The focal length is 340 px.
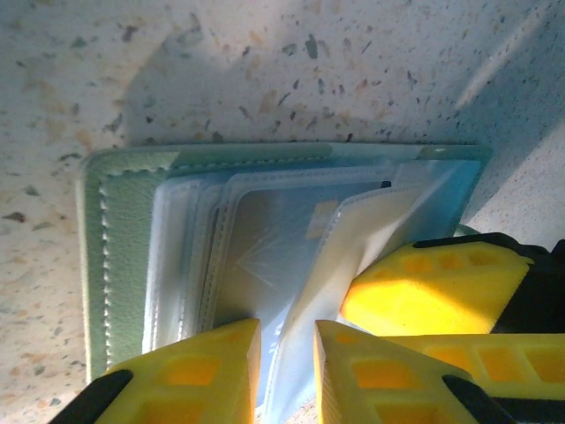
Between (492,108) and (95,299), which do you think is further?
(492,108)

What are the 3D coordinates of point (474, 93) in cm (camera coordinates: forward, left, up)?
(12.5, -7.1, 4.3)

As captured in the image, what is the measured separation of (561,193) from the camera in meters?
0.32

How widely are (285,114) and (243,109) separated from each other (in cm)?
1.1

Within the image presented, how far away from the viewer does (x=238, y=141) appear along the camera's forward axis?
0.07m

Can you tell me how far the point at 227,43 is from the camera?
6.2 centimetres

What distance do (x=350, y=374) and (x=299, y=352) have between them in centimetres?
6.2

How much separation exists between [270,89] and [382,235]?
75 millimetres

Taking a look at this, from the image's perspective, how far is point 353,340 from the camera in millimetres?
77

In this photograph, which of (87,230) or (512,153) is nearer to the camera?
(87,230)

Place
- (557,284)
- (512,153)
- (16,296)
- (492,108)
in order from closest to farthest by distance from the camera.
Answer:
(16,296)
(557,284)
(492,108)
(512,153)

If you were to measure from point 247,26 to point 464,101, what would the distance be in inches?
3.74

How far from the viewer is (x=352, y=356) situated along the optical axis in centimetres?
7.0

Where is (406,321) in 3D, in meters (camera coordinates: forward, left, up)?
(0.125, -0.045, -0.040)

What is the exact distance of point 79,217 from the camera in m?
0.06

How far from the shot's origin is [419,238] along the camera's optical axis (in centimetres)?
15.0

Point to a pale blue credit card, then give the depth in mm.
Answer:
(282, 239), 90 mm

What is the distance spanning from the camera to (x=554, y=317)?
121 mm
